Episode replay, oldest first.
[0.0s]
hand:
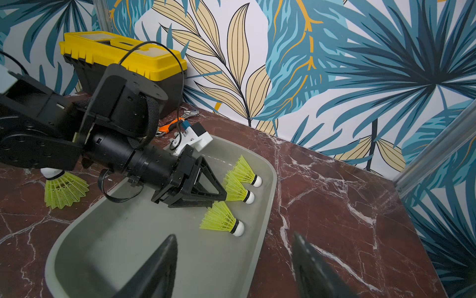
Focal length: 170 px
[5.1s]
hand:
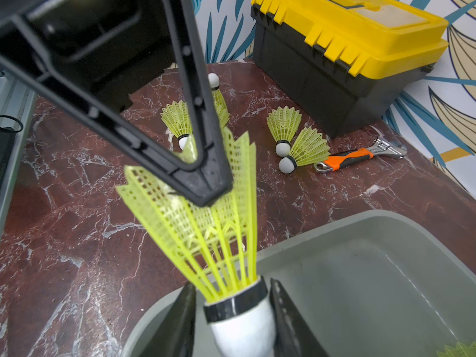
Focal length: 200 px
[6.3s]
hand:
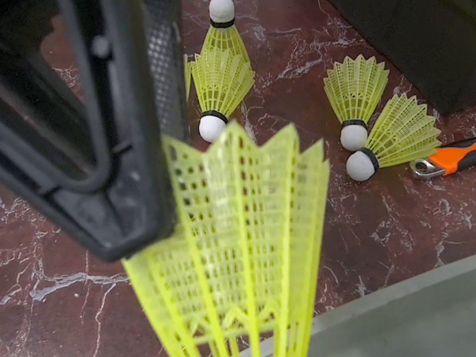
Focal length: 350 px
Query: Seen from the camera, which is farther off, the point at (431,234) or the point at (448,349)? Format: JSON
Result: {"result": "point at (431,234)"}
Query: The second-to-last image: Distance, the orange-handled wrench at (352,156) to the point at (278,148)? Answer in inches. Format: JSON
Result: {"result_in": 5.4}
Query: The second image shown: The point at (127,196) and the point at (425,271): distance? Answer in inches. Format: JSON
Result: {"result_in": 13.1}
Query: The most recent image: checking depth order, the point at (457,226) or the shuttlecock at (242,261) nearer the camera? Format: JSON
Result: {"result": "shuttlecock at (242,261)"}
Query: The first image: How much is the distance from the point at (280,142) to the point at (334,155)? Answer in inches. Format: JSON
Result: {"result_in": 8.0}
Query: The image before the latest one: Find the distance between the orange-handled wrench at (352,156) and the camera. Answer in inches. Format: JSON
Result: {"result_in": 14.7}
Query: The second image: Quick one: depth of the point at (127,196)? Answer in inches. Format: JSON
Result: {"result_in": 3.1}
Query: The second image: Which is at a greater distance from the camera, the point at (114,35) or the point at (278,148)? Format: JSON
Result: {"result": "point at (278,148)"}
